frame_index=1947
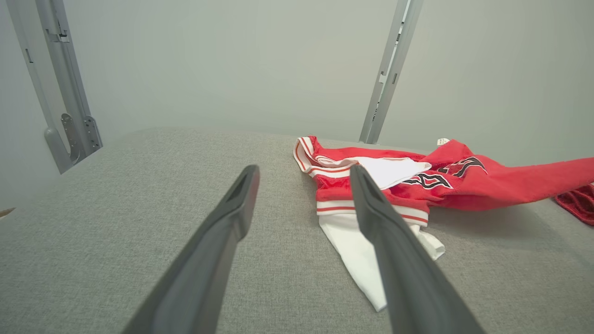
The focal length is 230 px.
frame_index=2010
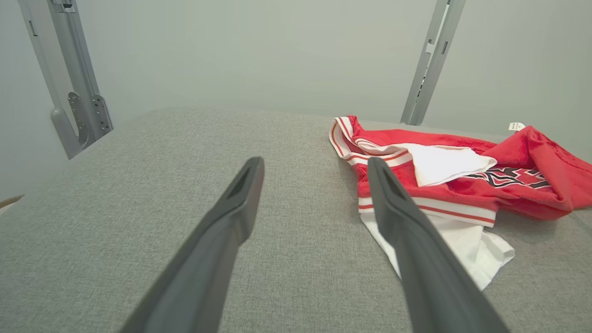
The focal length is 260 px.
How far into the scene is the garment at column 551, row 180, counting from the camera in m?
approximately 0.263 metres
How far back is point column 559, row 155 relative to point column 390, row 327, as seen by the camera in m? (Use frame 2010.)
approximately 0.150 metres
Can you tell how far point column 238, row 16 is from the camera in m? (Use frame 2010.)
approximately 0.674 metres
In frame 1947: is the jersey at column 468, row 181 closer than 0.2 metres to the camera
no
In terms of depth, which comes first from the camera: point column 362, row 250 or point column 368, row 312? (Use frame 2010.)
point column 368, row 312
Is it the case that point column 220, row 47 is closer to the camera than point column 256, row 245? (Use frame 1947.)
no
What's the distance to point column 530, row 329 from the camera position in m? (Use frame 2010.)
approximately 0.196 metres
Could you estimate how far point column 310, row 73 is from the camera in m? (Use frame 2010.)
approximately 0.753 metres
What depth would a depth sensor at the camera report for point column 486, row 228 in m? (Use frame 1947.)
approximately 0.308 metres
